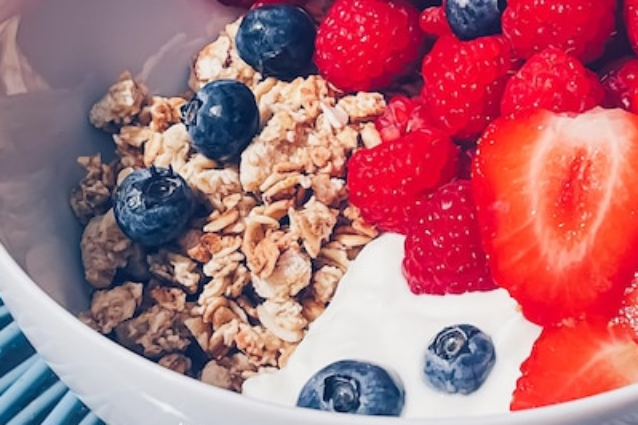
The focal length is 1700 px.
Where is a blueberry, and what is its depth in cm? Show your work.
Location: (352, 389)
Opposite edges: (303, 387), (402, 392)
Span in the image = sqrt((402 - 303)**2 + (392 - 387)**2) = 99 px
Real span ~ 1.4 cm
Depth = focal length * real span / span in the image = 1700 * 1.4 / 99 = 24.0 cm
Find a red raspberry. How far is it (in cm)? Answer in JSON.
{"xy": [560, 5], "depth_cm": 26.6}
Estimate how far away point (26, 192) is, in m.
0.266
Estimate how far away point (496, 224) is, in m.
0.255
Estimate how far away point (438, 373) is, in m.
0.248
